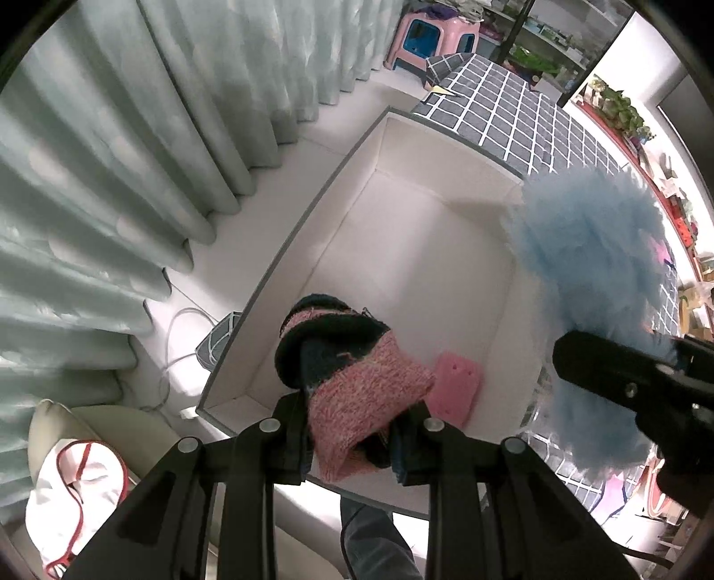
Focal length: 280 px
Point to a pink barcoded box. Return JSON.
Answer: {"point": null}
whats closer to the camera pixel (315,242) or the white open box at pixel (419,241)
Return JSON.
Answer: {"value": "pixel (315,242)"}
depth of pixel (413,125)
Report lengths in centimetres. Return JSON.
Answer: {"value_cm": 20}
Pick the nearer of pixel (416,145) and pixel (305,369). Return JSON.
Answer: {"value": "pixel (305,369)"}
